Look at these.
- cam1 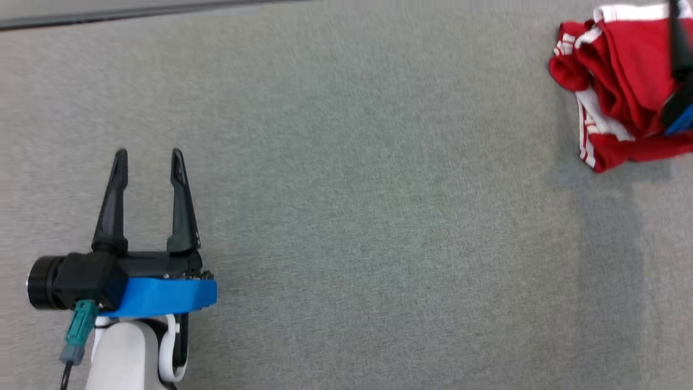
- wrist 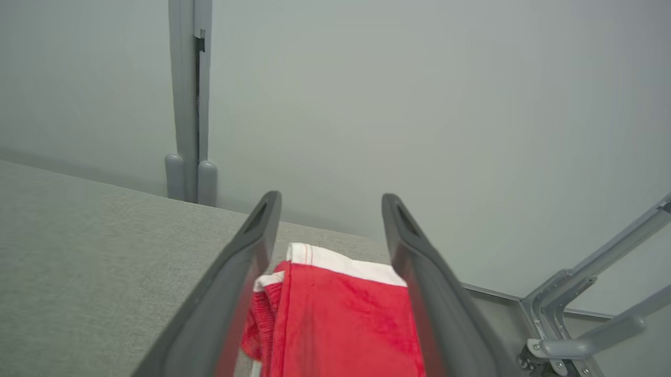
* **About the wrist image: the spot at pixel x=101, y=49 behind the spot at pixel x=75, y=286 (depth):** 8.8 inches
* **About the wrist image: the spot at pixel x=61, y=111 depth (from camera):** 18.9 inches
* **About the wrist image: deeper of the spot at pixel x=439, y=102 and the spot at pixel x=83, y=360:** the spot at pixel x=439, y=102
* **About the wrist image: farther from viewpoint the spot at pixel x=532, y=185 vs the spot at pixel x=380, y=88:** the spot at pixel x=532, y=185
